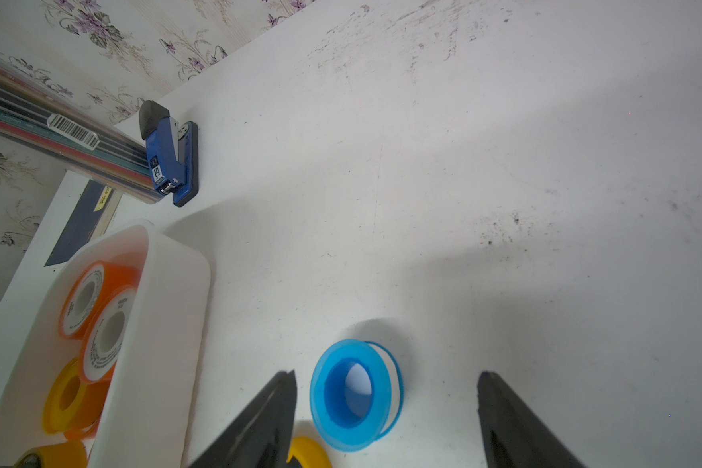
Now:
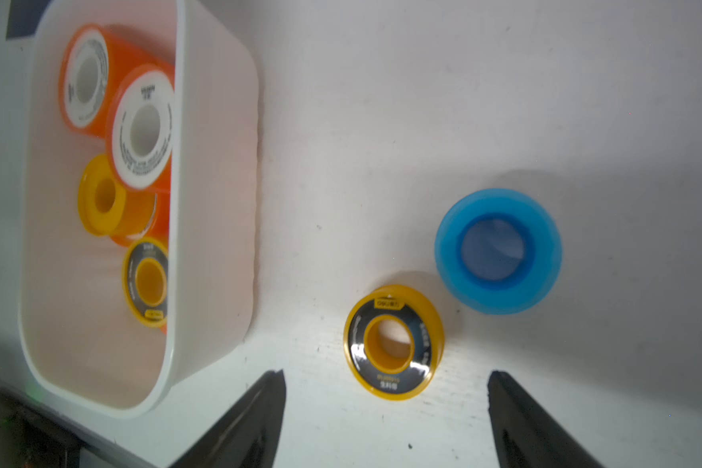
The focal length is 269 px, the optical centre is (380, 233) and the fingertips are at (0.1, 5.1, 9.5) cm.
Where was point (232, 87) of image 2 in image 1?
[183, 288]
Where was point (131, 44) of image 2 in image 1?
[123, 268]
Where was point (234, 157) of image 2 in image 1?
[177, 340]
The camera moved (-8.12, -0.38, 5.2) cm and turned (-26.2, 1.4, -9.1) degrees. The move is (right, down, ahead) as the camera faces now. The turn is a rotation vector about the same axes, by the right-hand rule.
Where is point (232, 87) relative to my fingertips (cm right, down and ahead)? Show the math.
Match in image 1: (183, 288)
Lens distortion: small
Without the rotation = (183, 288) rotated by (26.2, -1.4, 9.1) degrees = (168, 128)
Parallax in x = 168 - 232 = -64 px
Pixels from centre = 168 - 380 = -212 px
Depth = (focal length * move right - pixels from centre * move ahead) / parallax = (269 * (-8.12) - (-212) * 5.2) / (-64) = (-2184.28 - (-1102.4)) / (-64) = -1081.88 / (-64) = 16.9 cm
Right of the camera ~ -9.3 cm
Down from the camera ~ -8.6 cm
Offset = (right, down, depth) - fingertips = (-9.3, -8.6, 16.9) - (0.1, 5.1, 9.5) = (-9.4, -13.7, 7.4) cm
Between the fingers? no
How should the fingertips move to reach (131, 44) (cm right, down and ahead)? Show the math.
Match in image 1: (123, 268)
Lens distortion: small, but non-square pixels can throw off triangulation
Depth ~ 19.1 cm
Right of the camera ~ -17.8 cm
Down from the camera ~ -12.6 cm
Offset = (right, down, depth) - fingertips = (-17.8, -12.6, 19.1) - (0.1, 5.1, 9.5) = (-17.9, -17.7, 9.6) cm
Between the fingers? no
